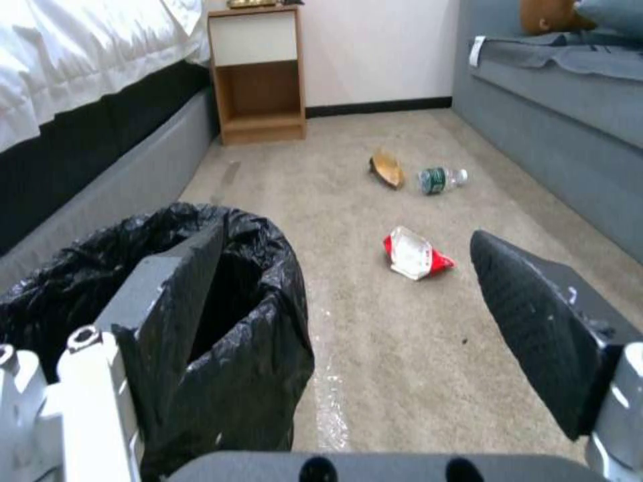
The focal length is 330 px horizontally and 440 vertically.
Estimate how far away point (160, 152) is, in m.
1.029
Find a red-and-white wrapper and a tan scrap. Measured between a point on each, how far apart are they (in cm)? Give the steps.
Red-and-white wrapper: at (414, 253), depth ≈ 76.1 cm
Tan scrap: at (386, 168), depth ≈ 114.9 cm
Difference across the image ≈ 21.4 cm
Depth difference = 114.9 − 76.1 = 38.8 cm
Straight-line distance = √(difference across the image² + depth difference²) = √(21.4² + 38.8²) = 44.3 cm
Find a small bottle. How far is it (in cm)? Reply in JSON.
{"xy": [439, 179], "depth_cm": 104.8}
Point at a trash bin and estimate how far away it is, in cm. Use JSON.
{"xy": [261, 375], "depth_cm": 25.3}
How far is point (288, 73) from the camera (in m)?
1.698
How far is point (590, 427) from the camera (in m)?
0.086
